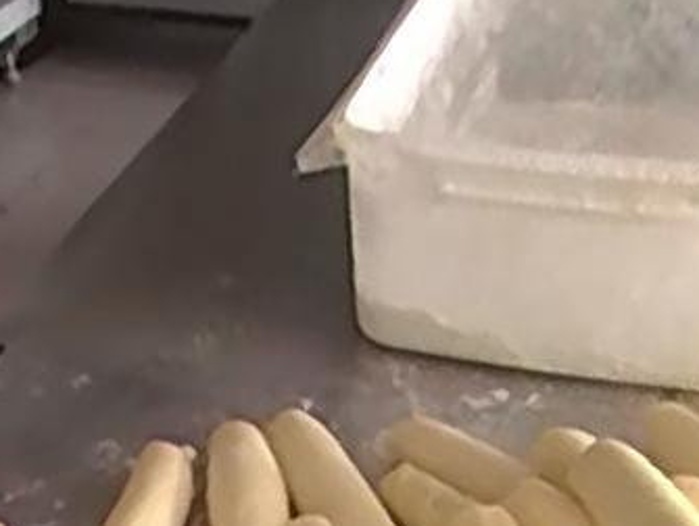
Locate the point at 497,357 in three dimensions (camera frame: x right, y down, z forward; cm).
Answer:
(6.9, 4.5, 67.1)

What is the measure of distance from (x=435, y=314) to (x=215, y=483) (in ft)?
0.52

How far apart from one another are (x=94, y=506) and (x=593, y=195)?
0.806ft

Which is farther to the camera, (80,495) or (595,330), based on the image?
(595,330)

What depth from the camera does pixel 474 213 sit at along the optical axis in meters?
0.64

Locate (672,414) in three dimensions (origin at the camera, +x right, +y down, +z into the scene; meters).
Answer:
(0.140, 0.066, 0.628)

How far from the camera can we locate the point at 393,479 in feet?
1.85

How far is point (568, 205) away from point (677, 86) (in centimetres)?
40.0

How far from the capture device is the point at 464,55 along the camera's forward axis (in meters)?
0.96

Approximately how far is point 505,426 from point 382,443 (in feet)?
0.22

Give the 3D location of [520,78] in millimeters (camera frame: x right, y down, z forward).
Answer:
(115, -124, 985)

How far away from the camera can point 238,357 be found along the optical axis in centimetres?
68.7

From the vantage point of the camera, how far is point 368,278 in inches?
26.72

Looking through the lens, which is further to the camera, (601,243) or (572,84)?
(572,84)

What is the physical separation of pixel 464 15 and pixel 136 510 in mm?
490

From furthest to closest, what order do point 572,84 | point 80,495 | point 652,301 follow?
point 572,84
point 652,301
point 80,495

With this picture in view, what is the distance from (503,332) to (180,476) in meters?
0.18

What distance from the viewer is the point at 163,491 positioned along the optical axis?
0.55 metres

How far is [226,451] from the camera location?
0.57 m

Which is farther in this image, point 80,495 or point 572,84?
point 572,84

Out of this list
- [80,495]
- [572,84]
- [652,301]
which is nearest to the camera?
[80,495]

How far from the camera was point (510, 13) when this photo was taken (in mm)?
956

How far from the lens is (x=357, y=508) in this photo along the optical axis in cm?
54.3
